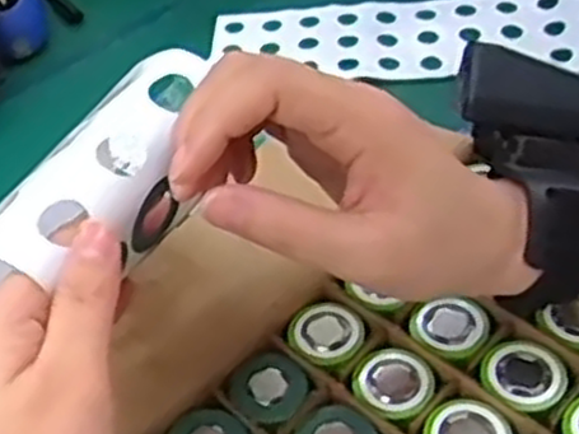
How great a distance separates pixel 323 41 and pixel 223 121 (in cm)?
53.4

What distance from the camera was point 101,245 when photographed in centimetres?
29.7

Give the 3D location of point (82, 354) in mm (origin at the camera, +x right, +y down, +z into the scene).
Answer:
(-62, 41, 275)

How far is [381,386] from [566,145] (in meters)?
0.120

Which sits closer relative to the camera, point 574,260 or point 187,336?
point 574,260

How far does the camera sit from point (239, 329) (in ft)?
1.334

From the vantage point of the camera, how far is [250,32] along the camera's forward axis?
0.831 meters

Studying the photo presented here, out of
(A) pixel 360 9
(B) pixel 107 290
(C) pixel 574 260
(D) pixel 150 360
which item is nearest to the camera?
(B) pixel 107 290

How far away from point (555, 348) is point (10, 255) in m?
0.222

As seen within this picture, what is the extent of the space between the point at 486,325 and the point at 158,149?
6.38 inches

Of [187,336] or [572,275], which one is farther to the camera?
[187,336]

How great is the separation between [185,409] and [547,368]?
5.87 inches

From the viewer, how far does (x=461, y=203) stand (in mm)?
329

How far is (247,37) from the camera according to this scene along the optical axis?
829 mm

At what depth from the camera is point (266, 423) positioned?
0.381 meters

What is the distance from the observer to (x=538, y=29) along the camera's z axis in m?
0.805

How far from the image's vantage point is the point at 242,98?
29.4 cm

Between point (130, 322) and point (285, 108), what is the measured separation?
163 millimetres

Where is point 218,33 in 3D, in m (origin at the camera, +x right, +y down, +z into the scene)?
(-0.064, -0.165, 0.831)

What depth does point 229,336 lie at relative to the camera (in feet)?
1.326

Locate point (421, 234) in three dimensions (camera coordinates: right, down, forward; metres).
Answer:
(0.044, 0.006, 0.314)

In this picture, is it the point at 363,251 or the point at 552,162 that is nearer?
the point at 363,251

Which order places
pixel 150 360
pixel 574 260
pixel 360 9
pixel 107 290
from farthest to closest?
pixel 360 9 > pixel 150 360 > pixel 574 260 > pixel 107 290
